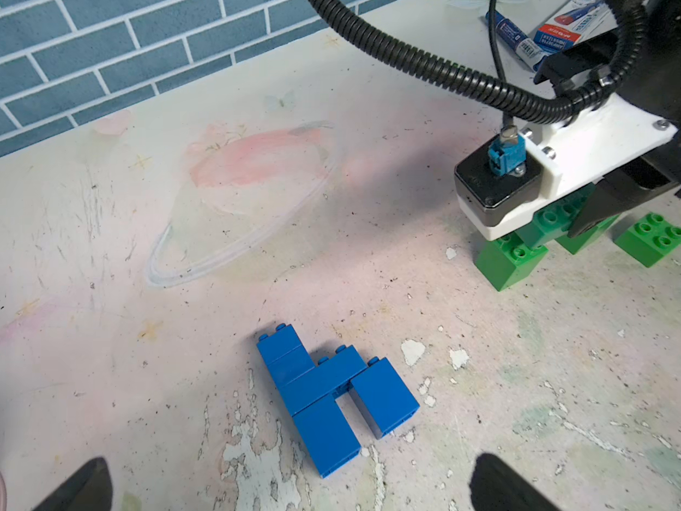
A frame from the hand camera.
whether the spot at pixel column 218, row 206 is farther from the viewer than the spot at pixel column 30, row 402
Yep.
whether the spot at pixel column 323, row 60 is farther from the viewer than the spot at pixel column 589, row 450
Yep.
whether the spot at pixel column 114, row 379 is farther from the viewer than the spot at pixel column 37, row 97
Nope.
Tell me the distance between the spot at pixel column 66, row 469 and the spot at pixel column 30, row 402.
6.8 centimeters.
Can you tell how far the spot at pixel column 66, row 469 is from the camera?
25.5 centimeters.
